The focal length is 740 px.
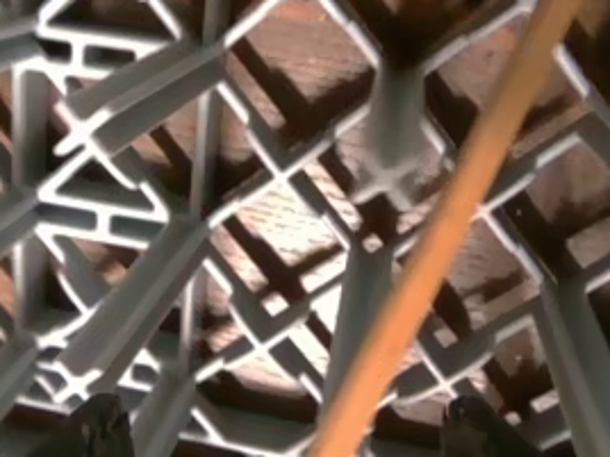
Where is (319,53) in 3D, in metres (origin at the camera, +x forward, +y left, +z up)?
(0.206, -0.004, 0.050)

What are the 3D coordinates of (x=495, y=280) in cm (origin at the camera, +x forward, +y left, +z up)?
(22.4, -5.6, -1.5)

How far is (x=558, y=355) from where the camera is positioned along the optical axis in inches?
7.06

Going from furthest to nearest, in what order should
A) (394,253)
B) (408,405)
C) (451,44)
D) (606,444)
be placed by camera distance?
1. (408,405)
2. (394,253)
3. (451,44)
4. (606,444)

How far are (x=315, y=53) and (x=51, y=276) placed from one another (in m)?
0.113

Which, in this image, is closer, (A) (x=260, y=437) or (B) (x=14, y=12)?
(B) (x=14, y=12)

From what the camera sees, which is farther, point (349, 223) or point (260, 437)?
point (260, 437)

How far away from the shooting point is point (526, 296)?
224mm

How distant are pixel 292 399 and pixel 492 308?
0.237ft

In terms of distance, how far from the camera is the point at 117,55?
0.205 meters

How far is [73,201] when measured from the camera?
8.50 inches

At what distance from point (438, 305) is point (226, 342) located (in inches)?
2.68

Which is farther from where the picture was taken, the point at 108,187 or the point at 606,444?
the point at 108,187

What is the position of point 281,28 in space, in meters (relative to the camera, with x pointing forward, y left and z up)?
(0.205, 0.007, 0.056)

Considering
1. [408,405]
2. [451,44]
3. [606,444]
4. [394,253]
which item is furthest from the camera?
[408,405]

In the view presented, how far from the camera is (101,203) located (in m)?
0.216

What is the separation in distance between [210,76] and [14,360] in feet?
0.384

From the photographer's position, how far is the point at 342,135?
0.212 meters

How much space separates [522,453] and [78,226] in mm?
169

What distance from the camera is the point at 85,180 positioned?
22.0 cm

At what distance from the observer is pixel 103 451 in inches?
3.39

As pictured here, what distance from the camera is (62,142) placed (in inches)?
8.66

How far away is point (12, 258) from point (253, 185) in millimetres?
92
